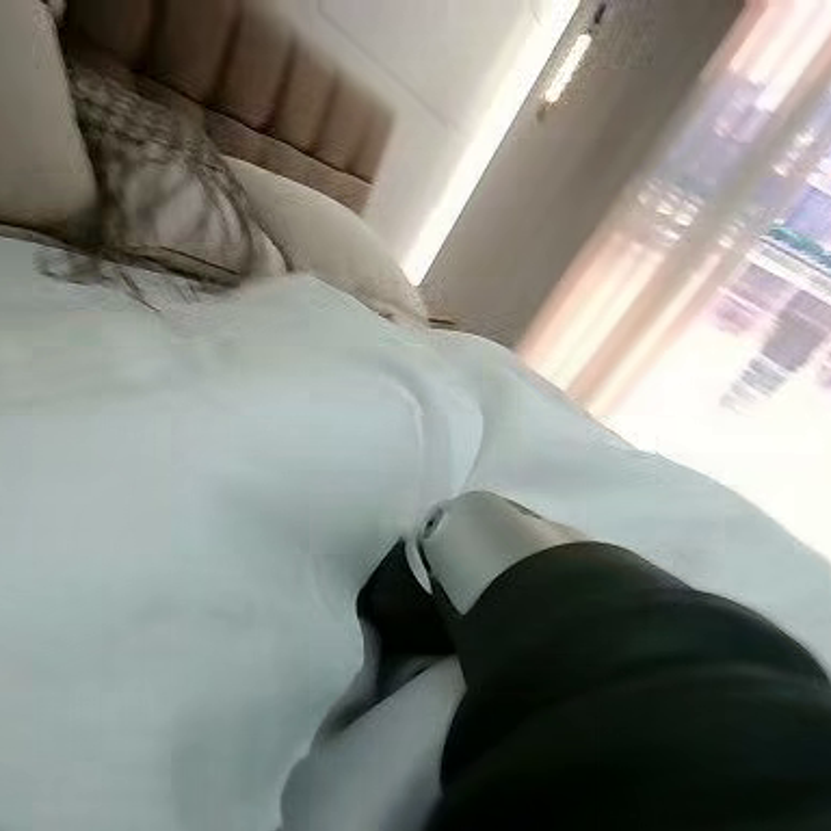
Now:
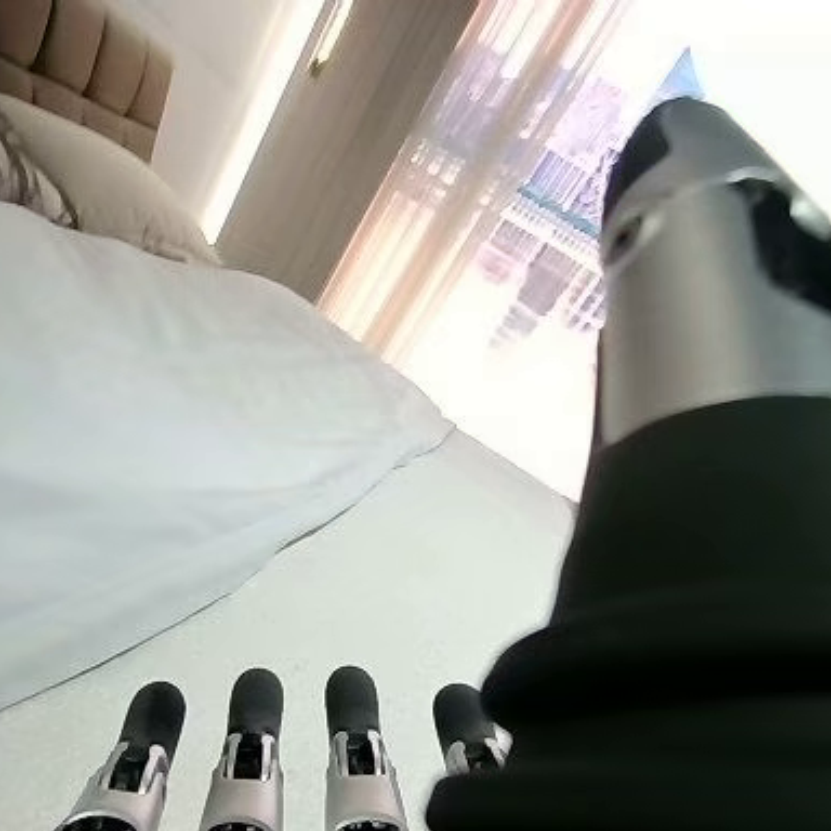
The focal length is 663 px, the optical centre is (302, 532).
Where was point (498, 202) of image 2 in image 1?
[743, 244]
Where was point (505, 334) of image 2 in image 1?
[742, 390]
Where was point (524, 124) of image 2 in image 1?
[781, 159]
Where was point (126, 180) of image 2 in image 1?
[344, 239]
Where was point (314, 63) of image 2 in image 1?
[542, 102]
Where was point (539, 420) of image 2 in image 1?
[778, 492]
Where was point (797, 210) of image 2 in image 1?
moved
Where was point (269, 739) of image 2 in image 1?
moved
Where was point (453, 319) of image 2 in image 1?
[675, 372]
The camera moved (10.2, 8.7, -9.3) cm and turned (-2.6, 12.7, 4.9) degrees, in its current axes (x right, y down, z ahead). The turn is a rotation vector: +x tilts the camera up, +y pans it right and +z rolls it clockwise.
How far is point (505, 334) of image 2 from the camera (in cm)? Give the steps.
Match in image 1: (742, 390)
Lens distortion: too large to triangulate
Depth ~ 259.0 cm
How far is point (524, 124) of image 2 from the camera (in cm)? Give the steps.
Match in image 1: (781, 159)
Lens distortion: too large to triangulate
Depth ~ 228.1 cm
